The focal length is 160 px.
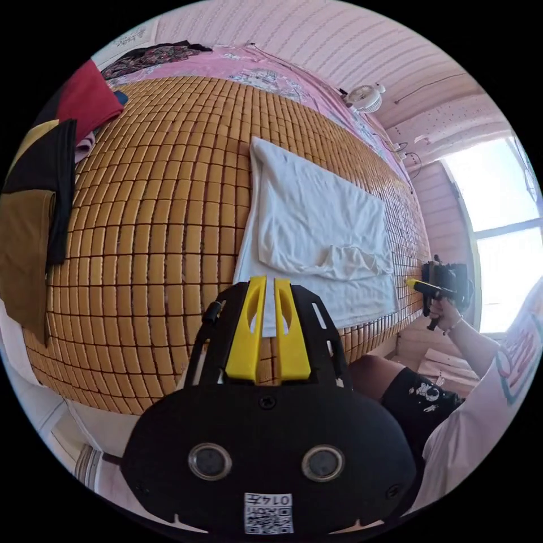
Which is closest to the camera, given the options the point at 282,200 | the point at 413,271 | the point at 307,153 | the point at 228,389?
the point at 228,389

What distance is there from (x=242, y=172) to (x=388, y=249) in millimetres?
461

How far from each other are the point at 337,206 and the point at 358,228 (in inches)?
3.25

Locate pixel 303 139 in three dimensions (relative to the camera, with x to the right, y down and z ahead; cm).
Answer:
(7.9, -36.0, 32.1)

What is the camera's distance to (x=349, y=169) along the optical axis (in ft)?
1.283

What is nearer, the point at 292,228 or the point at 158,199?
the point at 158,199

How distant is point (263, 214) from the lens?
0.796 ft

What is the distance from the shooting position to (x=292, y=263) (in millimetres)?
260

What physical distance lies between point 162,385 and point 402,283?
0.707 m

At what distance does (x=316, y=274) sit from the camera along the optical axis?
11.08 inches

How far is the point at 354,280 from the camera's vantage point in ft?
1.086

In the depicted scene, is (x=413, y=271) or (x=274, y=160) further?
(x=413, y=271)

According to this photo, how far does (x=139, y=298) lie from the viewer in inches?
6.22

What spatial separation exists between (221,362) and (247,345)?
0.58 inches

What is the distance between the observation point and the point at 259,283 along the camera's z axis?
113 millimetres

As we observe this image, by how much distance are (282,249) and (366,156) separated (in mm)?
644

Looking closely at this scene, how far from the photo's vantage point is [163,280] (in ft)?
0.571

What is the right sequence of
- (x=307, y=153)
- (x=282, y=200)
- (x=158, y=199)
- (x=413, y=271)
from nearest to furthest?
(x=158, y=199)
(x=282, y=200)
(x=307, y=153)
(x=413, y=271)

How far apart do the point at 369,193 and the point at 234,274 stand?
505mm

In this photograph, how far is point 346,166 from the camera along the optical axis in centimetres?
39.0

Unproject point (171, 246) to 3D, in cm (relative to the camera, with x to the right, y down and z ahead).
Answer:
(-13.2, -4.0, 18.0)

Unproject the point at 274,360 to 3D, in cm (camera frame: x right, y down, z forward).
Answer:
(0.1, 13.1, 23.3)

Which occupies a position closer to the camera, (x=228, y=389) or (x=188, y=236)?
(x=228, y=389)
